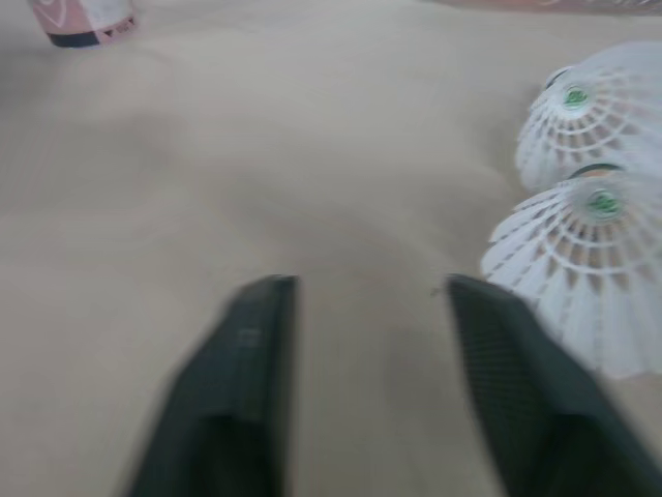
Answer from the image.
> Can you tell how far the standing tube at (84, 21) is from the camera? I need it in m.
It's 0.282 m away.
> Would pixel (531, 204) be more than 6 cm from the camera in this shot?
yes
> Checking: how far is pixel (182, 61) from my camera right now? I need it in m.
Around 0.262 m.
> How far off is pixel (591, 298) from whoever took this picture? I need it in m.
Roughly 0.122 m.
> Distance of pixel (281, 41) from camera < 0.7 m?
yes
